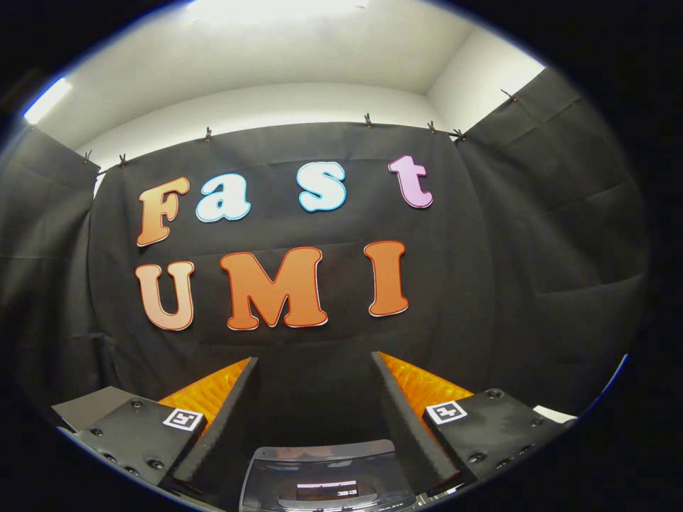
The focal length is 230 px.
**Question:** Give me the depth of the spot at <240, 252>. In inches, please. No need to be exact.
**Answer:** Approximately 31 inches.

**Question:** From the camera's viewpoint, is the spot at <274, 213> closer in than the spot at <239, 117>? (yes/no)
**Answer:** Yes.

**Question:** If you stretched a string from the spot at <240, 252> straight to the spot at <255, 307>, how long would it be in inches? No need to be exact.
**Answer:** Approximately 9 inches.

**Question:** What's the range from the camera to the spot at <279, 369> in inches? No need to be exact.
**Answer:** Approximately 29 inches.

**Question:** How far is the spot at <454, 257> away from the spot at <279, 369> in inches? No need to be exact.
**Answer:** Approximately 34 inches.

